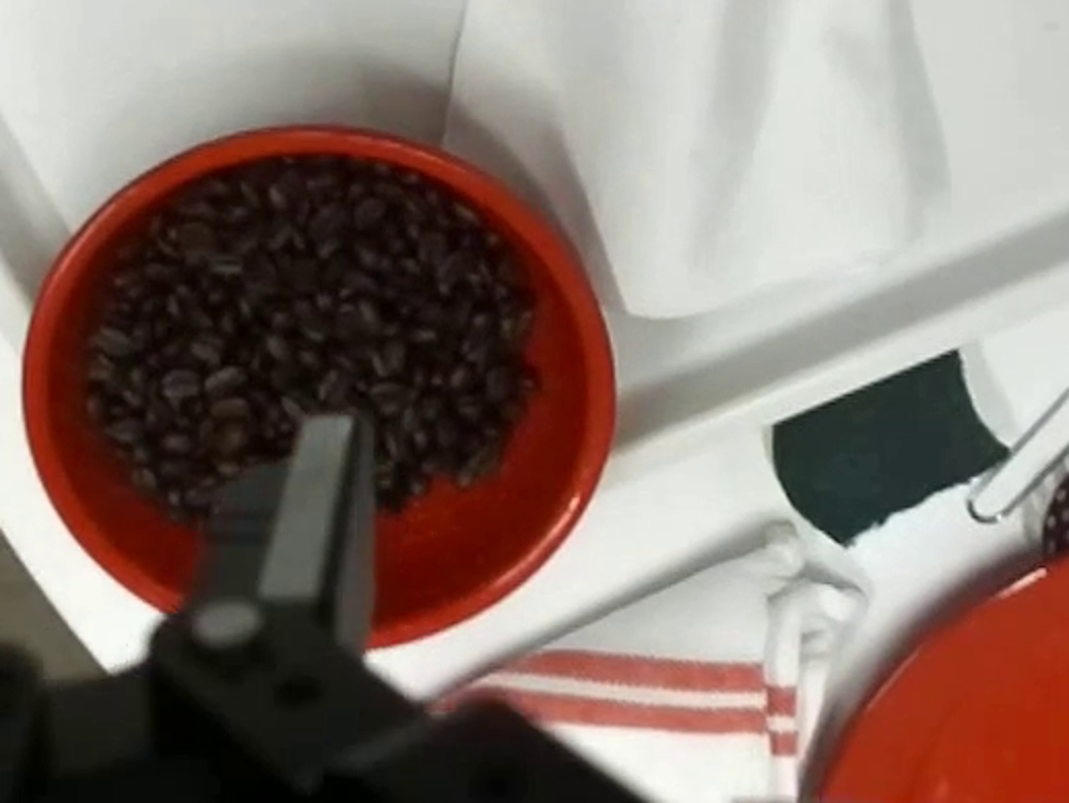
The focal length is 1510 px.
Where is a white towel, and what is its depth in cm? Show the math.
Pixel: (686, 65)
Opposite edges: (460, 41), (908, 9)
Size in pixels = √((908 − 460)² + (41 − 9)²) = 449 px
Real size ≈ 13.2 cm
Distance = focal length × real size / size in pixels = 1510 × 13.2 / 449 = 44.4 cm
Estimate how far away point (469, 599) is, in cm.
45.5
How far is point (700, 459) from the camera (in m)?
0.490
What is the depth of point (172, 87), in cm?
44.6
